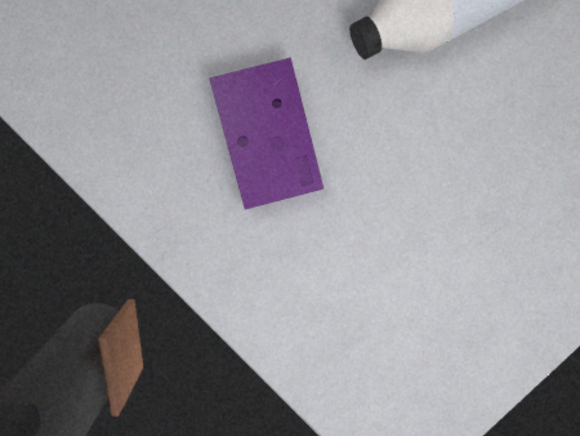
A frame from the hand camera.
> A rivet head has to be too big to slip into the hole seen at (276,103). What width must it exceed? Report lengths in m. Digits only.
0.008
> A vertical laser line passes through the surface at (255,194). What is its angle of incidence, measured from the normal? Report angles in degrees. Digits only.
0
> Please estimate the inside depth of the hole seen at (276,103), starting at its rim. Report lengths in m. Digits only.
0.009
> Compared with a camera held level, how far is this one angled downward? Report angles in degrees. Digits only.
86
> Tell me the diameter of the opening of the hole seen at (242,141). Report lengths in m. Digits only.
0.009
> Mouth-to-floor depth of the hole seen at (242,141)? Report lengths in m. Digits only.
0.006
